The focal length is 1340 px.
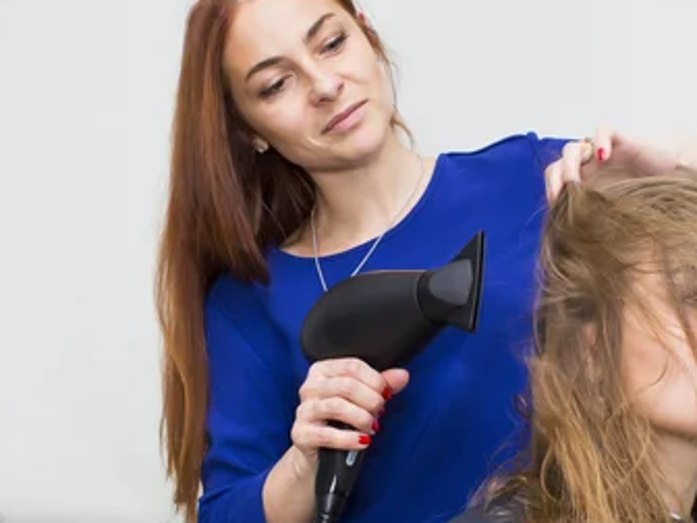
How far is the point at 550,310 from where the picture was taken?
118cm

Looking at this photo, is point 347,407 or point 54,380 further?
point 54,380

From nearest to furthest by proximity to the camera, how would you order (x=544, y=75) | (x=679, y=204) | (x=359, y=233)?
1. (x=679, y=204)
2. (x=359, y=233)
3. (x=544, y=75)

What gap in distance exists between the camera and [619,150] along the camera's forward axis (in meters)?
1.27

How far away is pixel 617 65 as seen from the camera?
2.19 m

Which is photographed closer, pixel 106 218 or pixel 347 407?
pixel 347 407

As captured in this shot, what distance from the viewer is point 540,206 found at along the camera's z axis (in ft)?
4.65

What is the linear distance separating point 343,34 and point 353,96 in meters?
0.08

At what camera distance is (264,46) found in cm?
140

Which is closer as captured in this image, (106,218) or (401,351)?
(401,351)

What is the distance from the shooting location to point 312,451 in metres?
1.24

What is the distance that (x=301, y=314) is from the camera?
1.43 m

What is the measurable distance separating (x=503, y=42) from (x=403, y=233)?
881 mm

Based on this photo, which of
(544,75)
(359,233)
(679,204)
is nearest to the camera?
(679,204)

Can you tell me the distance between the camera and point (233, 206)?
1.46 metres

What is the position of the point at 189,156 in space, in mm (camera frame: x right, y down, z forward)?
(-173, -114, 1485)

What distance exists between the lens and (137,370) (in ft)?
7.35

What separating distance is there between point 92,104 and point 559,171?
1.21 meters

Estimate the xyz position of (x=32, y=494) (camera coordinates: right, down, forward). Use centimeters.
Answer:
(-52, 38, 222)

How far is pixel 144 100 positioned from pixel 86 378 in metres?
0.47

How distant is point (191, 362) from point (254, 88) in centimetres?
30

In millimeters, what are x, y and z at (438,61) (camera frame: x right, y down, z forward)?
(150, -332, 2223)

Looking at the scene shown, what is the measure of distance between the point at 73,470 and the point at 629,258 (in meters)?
1.34
